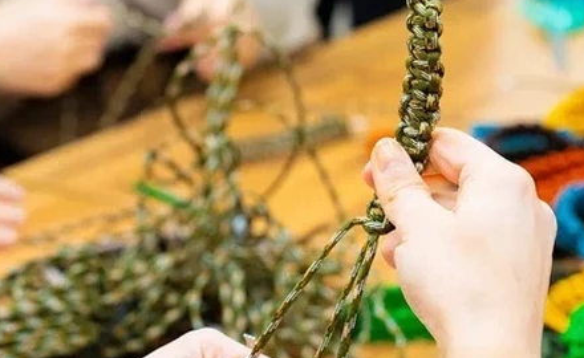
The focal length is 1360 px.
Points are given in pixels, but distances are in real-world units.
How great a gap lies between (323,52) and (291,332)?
65 centimetres

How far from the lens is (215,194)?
960 mm

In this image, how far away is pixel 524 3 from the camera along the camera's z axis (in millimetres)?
1532

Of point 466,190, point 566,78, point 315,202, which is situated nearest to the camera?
point 466,190

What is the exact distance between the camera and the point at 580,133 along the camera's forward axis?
1169 millimetres

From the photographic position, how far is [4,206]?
1.09 meters

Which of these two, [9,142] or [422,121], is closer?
[422,121]

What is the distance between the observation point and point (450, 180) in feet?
2.08

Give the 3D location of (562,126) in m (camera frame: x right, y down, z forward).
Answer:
(0.23, -0.05, 1.18)

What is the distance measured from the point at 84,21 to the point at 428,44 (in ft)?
2.65

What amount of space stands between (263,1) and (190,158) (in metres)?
0.36

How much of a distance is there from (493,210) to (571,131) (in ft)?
1.93

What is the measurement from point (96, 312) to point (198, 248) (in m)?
0.08

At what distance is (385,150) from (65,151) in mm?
664

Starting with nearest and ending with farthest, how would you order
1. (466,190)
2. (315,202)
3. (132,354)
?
(466,190) → (132,354) → (315,202)

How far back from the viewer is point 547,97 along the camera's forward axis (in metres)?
1.28

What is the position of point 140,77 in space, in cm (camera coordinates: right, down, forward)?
(-16, -11, 143)

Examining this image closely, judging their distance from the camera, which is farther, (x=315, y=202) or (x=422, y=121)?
(x=315, y=202)

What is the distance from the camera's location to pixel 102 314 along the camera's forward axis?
0.90m

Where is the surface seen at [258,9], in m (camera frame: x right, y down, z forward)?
(-0.04, -0.18, 1.47)

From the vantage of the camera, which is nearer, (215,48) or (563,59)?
(215,48)

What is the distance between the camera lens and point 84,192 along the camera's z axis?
1.15 meters

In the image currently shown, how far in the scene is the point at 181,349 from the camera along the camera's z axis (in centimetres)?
67
